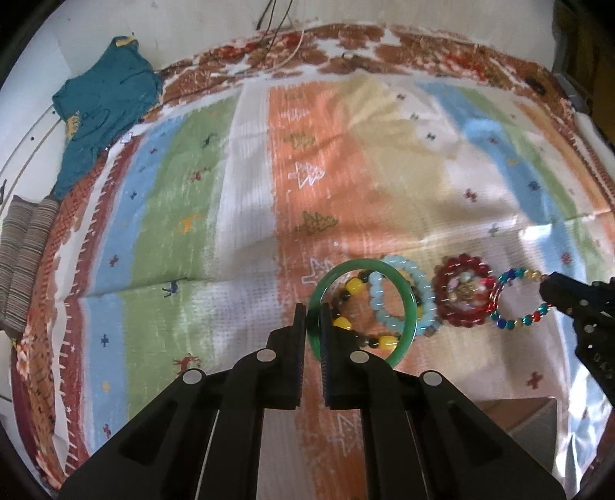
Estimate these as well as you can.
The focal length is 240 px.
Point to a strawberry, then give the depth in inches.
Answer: I can't see the strawberry here.
